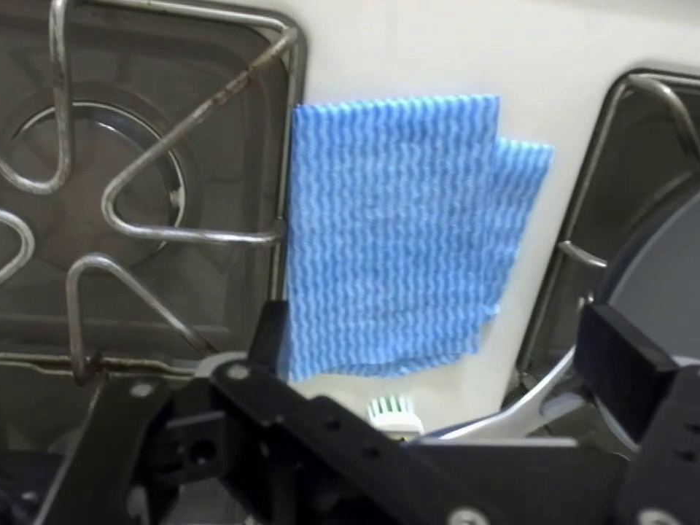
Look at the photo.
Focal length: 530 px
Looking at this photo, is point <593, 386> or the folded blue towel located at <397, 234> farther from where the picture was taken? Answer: The folded blue towel located at <397, 234>
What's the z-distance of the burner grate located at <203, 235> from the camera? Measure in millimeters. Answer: Around 276 mm
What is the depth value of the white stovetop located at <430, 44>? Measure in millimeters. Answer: Around 281 mm
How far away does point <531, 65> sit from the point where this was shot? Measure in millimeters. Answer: Around 293 mm
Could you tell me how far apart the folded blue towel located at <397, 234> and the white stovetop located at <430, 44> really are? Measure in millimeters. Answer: Around 105 mm
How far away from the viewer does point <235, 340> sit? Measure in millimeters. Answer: Around 361 mm
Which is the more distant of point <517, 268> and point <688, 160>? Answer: Point <517, 268>
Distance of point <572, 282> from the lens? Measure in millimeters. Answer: Around 356 mm
